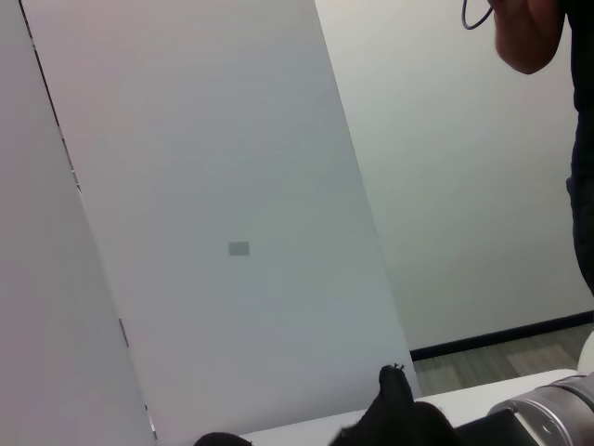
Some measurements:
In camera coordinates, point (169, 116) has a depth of 831 millimeters.
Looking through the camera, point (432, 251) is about 2325 millimeters away.
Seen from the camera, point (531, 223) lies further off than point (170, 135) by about 1468 millimeters.
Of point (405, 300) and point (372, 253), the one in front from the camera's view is point (372, 253).
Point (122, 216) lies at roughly 844 millimeters from the camera.
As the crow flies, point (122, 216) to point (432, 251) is 1701 millimeters.
